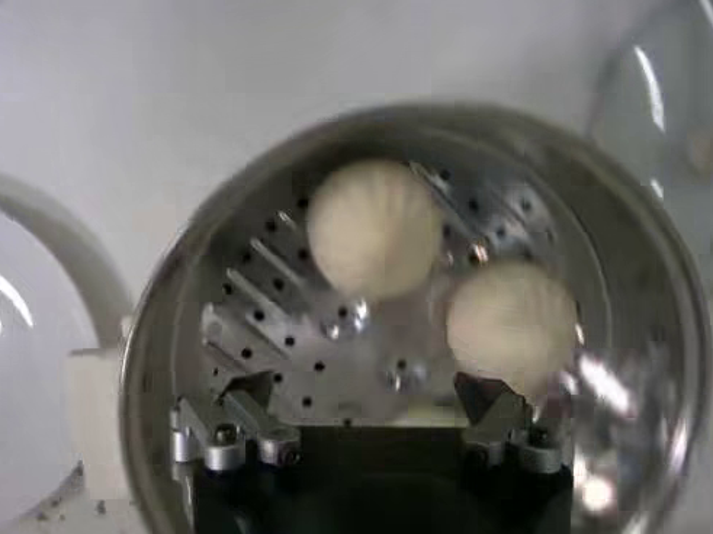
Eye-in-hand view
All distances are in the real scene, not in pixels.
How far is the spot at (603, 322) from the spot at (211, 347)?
25.1 cm
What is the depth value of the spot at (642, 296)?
27.8 cm
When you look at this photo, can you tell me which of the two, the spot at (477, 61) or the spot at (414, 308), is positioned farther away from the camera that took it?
The spot at (477, 61)
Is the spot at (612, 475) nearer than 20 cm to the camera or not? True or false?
False
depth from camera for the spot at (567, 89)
43.3 cm
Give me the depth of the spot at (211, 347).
28.7 cm
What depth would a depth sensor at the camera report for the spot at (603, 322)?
31.3 cm
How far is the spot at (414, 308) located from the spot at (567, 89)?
27.7 cm
